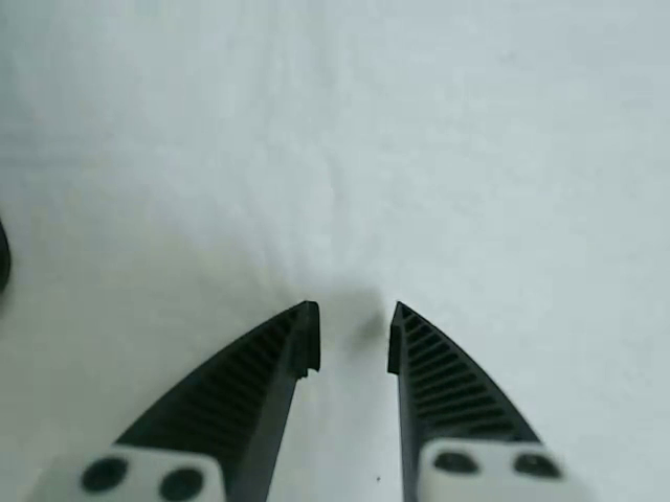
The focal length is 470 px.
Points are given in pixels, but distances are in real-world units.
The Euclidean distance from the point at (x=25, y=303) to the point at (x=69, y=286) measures 12 mm.
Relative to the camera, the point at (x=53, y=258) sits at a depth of 135 mm.
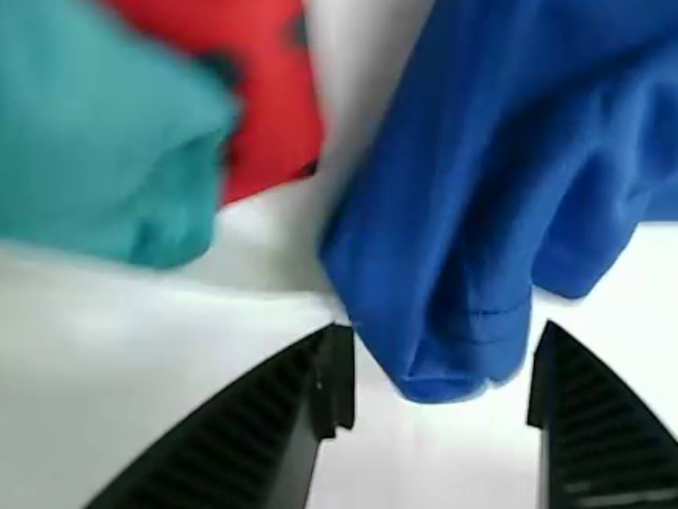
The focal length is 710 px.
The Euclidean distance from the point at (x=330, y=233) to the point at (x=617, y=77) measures 77 mm.
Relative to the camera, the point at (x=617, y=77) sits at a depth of 154 mm.
